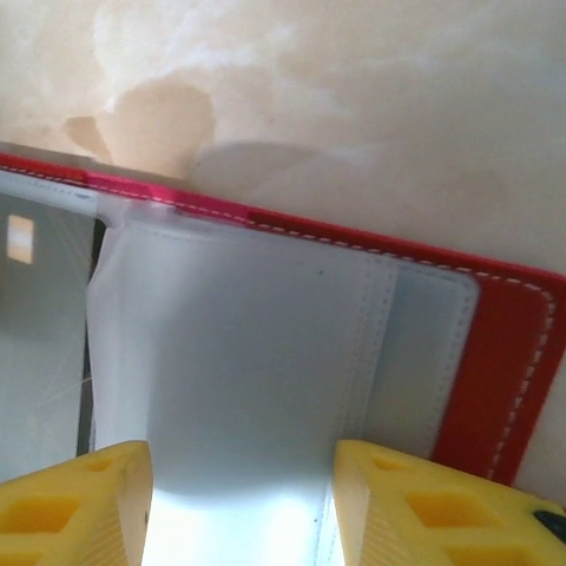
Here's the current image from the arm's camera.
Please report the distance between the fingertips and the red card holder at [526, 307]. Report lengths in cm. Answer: 6.0 cm
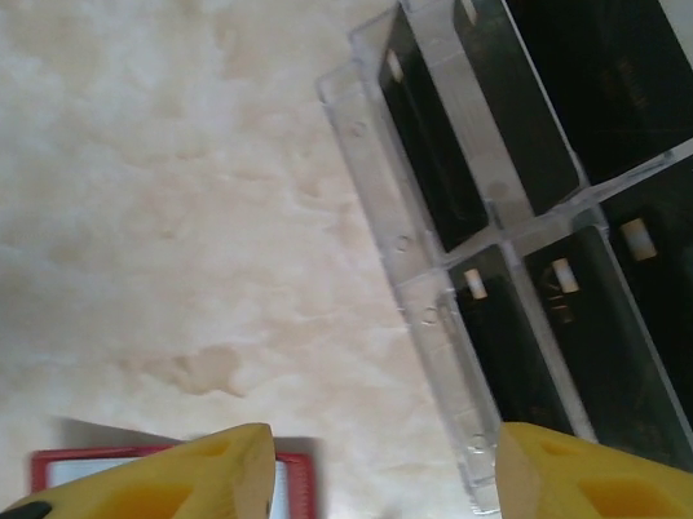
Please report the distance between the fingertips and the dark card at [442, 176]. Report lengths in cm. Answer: 11.1 cm
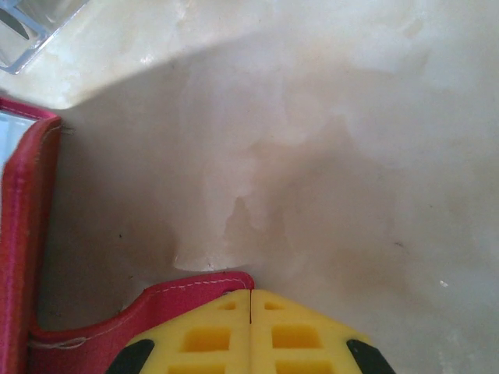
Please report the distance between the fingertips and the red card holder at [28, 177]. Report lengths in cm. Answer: 7.2 cm
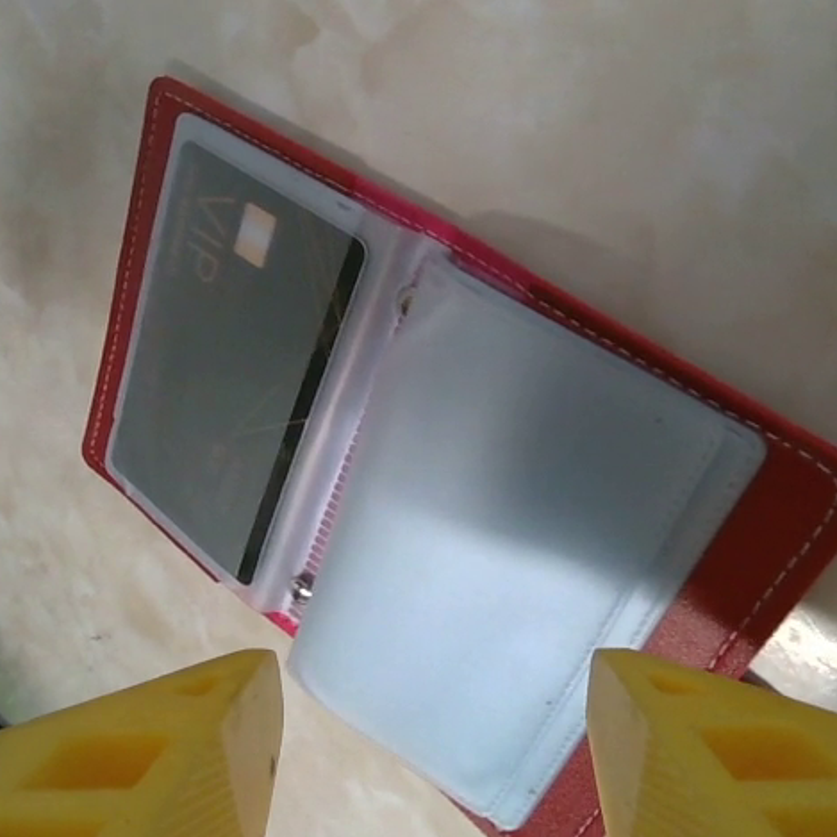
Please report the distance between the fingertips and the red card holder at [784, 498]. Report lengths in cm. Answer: 5.6 cm
